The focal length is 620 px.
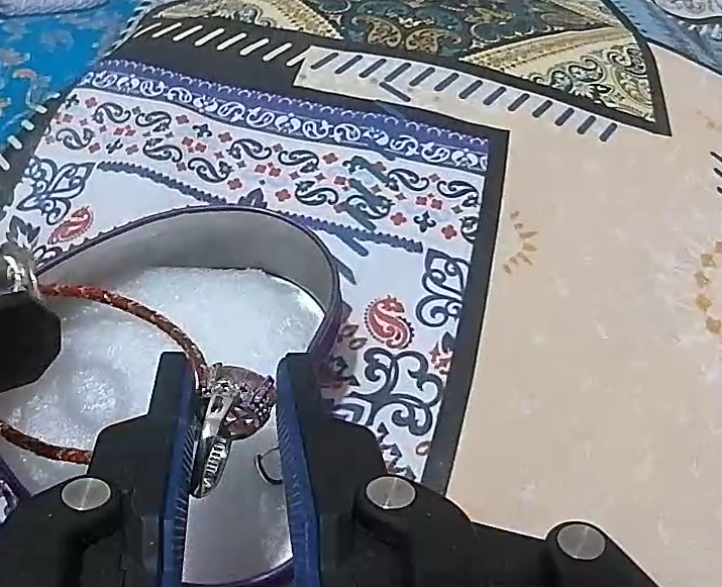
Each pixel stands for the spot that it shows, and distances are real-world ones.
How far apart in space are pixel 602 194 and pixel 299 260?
12.3 centimetres

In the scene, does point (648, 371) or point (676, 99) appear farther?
point (676, 99)

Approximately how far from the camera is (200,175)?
8.19 inches

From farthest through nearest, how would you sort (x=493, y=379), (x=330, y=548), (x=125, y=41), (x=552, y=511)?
(x=125, y=41) → (x=493, y=379) → (x=552, y=511) → (x=330, y=548)

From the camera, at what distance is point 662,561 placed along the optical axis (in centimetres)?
14.9

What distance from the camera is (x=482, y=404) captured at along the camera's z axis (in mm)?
174

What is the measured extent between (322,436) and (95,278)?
0.297 feet

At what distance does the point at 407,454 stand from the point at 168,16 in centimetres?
21.6

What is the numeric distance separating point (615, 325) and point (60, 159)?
0.204 metres

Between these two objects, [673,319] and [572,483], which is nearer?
[572,483]

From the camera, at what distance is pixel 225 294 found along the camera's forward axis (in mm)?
165

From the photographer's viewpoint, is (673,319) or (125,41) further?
(125,41)

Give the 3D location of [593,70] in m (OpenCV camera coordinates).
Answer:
(0.109, -0.095, 0.256)

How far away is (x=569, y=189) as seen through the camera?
0.717 ft

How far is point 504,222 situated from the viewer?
20.8cm

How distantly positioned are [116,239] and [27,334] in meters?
0.064

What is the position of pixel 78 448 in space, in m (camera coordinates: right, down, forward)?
(-0.061, 0.036, 0.126)

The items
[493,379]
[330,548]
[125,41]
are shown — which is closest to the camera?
[330,548]

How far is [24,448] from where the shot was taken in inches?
4.48

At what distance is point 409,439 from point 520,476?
3.3 cm

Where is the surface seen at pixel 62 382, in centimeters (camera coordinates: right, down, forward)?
(-7.1, 2.3, 13.7)

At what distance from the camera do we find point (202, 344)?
156mm

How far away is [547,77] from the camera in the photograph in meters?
0.248
